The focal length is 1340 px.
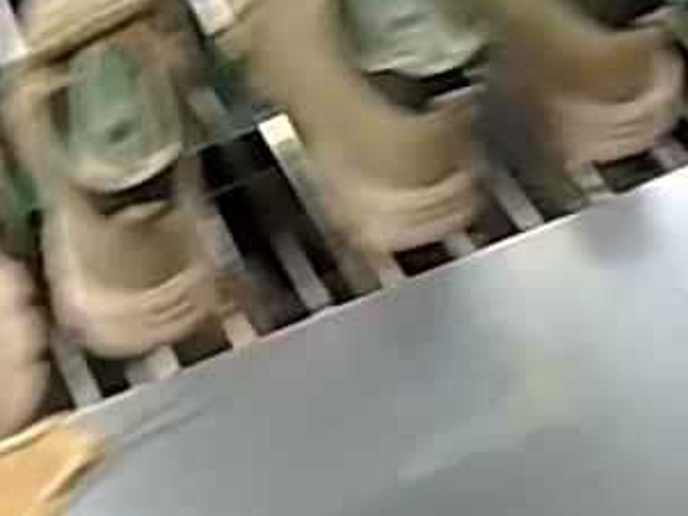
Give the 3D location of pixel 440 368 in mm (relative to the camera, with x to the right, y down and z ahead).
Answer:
(52, 60, 724)

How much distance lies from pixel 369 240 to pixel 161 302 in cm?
14.0

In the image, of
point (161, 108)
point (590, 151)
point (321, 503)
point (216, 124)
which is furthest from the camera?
point (216, 124)

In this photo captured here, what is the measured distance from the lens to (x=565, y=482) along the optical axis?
67.7cm

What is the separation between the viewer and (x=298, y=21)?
821mm

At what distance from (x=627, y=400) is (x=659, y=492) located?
5.2 centimetres

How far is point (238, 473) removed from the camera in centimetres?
67.7

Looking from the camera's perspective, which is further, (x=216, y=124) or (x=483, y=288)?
(x=216, y=124)

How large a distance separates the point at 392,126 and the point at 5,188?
241 mm

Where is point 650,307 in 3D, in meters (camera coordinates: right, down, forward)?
(0.169, 0.027, 0.742)

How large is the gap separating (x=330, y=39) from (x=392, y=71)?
7.3 centimetres

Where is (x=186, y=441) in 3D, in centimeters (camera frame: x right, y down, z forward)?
(-8.2, 9.6, 69.3)

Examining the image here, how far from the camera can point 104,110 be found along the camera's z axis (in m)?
0.722

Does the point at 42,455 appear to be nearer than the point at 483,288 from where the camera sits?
Yes

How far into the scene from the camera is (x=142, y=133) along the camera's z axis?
716 mm

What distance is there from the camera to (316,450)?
686 mm

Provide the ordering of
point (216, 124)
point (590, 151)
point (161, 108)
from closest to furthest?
point (161, 108) → point (590, 151) → point (216, 124)

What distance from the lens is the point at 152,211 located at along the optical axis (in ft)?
2.270

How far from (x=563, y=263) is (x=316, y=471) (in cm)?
19.8

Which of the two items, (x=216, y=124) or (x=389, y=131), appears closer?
(x=389, y=131)

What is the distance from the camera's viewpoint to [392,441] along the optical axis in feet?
2.267

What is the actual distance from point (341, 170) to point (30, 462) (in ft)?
0.811

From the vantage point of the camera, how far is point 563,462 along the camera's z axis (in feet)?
2.241
